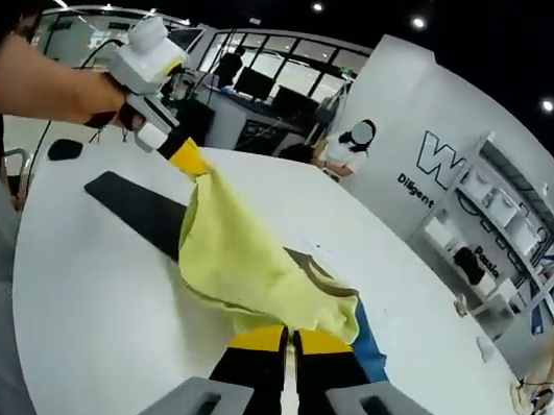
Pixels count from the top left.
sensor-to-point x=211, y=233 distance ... 24.3 cm
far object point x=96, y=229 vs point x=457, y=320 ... point x=457, y=320
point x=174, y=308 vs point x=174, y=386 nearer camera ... point x=174, y=386
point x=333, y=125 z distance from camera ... 238.3 cm
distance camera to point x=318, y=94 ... 341.7 cm
